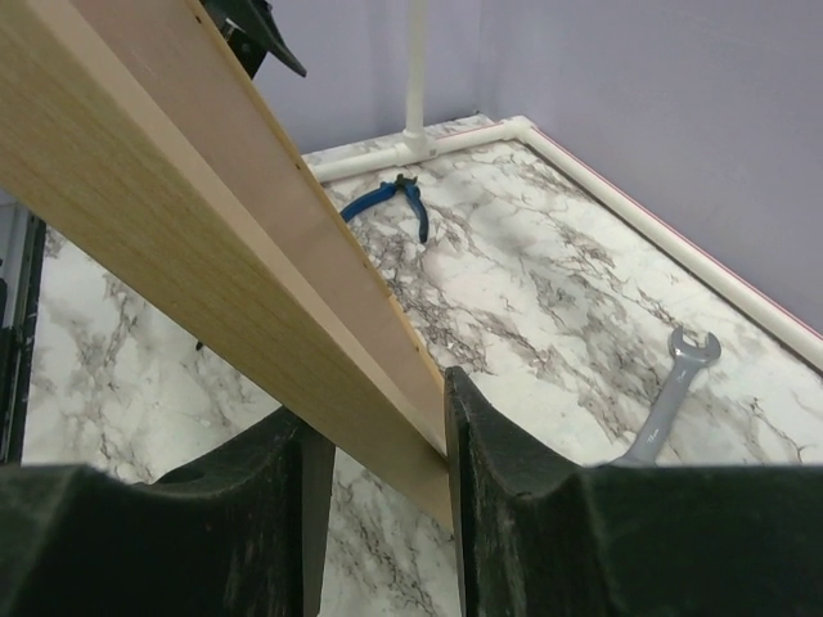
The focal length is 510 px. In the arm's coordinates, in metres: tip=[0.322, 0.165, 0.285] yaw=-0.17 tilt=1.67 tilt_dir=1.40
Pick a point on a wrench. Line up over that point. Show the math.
Wrench: pixel (692, 359)
Going straight down, the gripper lands: below the picture
Error right in the picture ≈ 0.276 m
Error up in the picture ≈ 0.226 m
Picture right, in the arm's axes = (cos(yaw), sin(yaw)) = (cos(-0.17), sin(-0.17)) = (0.986, -0.169)
Picture up, in the arm's axes = (-sin(yaw), cos(yaw)) = (0.169, 0.986)
Move = error right × picture right + error up × picture up = 0.276 × (0.986, -0.169) + 0.226 × (0.169, 0.986) = (0.310, 0.176) m
Target = tip + move = (0.322, 0.165) + (0.310, 0.176) = (0.632, 0.341) m
Distance to move = √(0.310² + 0.176²) = 0.356 m
Lined up to begin with (within 0.02 m)? 0.356 ≥ 0.02, so no
